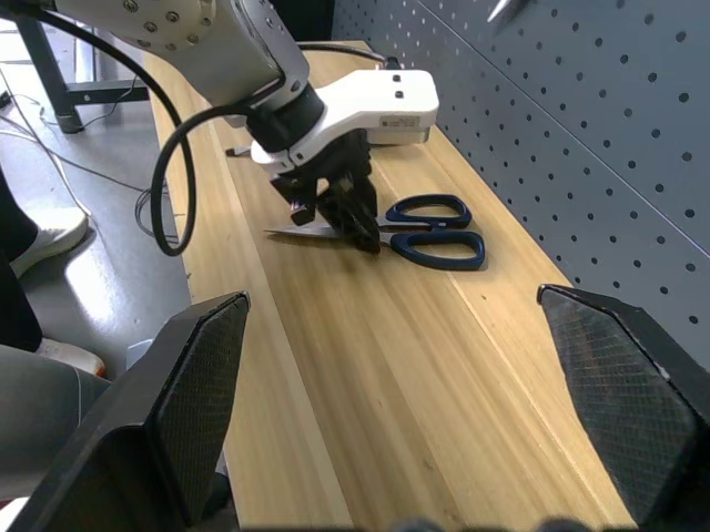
What's the z-distance of pixel 247,87 from the camera? Give it in centimetres. Answer in a sentence. -> Pixel 247,87 sits about 24.2 cm away.
Report the depth value at pixel 575,55. Give it in centimetres. Tell me briefly. -> 30.5 cm or so.
Q: distance between pixel 520,306 and pixel 63,256? Give it in centimetres. Answer in a sentence. -> The distance is about 111.8 cm.
Is pixel 621,387 more distant from the camera than 5 cm? Return a boolean. -> true
Guess how far pixel 322,173 is from the lens. Give it in centimetres. Tell me briefly. -> 28.5 cm from the camera.
